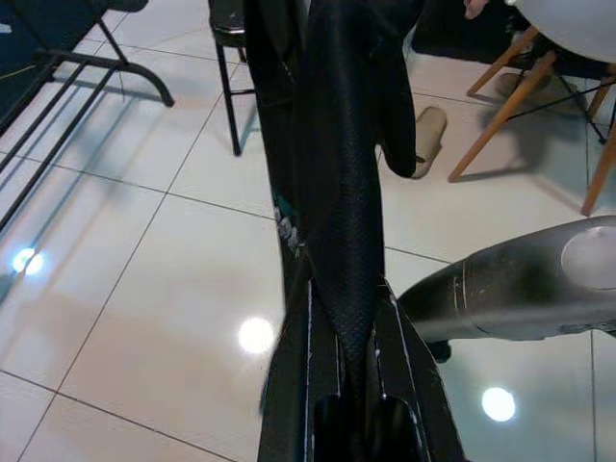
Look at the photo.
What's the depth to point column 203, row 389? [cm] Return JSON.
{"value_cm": 84}
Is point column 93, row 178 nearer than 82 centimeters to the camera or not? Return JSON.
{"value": false}
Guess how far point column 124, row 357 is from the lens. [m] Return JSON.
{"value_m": 0.88}
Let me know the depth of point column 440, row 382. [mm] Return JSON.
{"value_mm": 70}
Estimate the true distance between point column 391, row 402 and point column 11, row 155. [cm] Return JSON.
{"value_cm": 135}
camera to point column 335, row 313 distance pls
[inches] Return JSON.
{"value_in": 3}
